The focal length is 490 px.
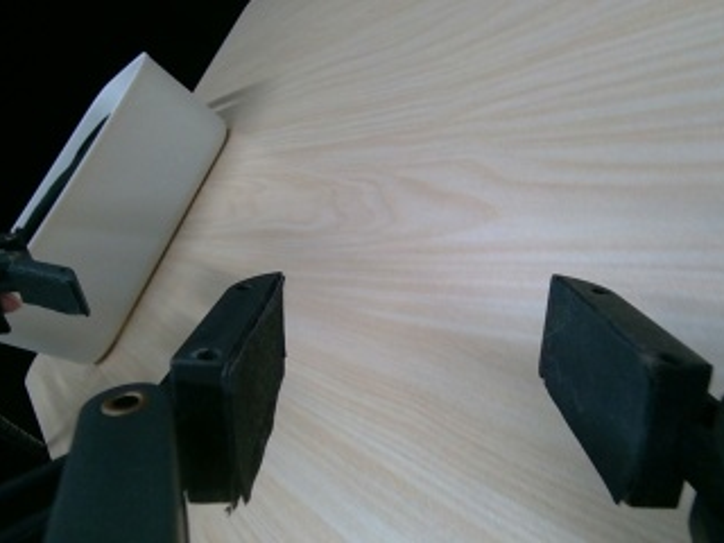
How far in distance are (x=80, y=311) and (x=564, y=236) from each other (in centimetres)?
22.4

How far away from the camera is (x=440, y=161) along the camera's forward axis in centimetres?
23.3

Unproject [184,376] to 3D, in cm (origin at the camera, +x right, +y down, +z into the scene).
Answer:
(-2.4, 1.5, 6.8)

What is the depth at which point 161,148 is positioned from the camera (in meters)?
0.426

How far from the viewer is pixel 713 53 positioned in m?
0.160

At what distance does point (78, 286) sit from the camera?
235mm

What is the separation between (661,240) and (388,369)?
0.106 meters

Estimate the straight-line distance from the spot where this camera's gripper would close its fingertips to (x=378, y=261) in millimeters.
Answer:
120

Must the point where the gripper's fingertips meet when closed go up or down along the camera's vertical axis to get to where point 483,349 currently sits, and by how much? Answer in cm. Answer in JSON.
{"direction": "down", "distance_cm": 2.0}

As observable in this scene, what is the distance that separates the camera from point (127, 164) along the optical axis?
0.407 meters

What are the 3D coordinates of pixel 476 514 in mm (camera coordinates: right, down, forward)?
(34, 72, 145)

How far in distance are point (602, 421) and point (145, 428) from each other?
68 mm

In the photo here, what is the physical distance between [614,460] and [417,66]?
26.1 centimetres

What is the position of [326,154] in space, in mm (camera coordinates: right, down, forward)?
(-23, -75, 318)

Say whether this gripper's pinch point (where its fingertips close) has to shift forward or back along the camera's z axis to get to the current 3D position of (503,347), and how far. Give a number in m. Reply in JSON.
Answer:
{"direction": "forward", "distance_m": 0.052}

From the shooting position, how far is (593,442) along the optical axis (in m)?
0.082

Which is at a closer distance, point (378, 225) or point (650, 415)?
point (650, 415)

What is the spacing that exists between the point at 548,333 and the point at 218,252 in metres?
0.307

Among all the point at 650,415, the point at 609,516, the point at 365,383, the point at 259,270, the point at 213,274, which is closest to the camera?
the point at 650,415

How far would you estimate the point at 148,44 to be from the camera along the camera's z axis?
1.108m

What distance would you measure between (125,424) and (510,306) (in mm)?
135

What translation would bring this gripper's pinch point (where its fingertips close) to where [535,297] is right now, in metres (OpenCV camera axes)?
(0.048, 0.002, 0.052)

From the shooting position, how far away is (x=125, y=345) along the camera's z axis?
0.417 m

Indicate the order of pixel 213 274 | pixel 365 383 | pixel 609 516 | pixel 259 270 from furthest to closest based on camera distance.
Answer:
pixel 213 274
pixel 259 270
pixel 365 383
pixel 609 516

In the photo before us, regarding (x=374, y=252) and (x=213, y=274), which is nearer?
(x=374, y=252)

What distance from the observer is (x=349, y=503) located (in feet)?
0.586

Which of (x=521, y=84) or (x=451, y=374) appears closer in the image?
(x=451, y=374)
